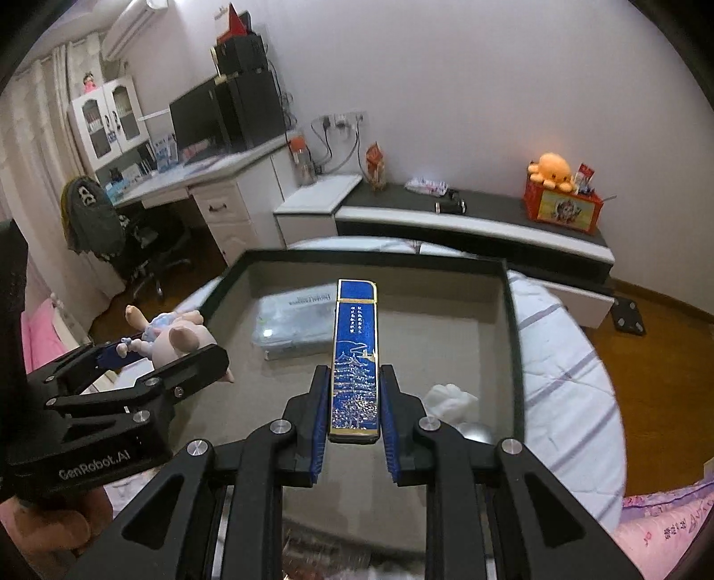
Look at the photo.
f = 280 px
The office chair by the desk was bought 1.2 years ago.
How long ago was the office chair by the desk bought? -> The office chair was bought 1.2 years ago.
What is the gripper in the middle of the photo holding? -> A blue and gold rectangular object
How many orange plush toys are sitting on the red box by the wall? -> One
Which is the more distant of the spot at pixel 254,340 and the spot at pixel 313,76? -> the spot at pixel 313,76
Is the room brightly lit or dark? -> Fairly bright
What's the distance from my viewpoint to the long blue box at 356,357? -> 11.4 centimetres
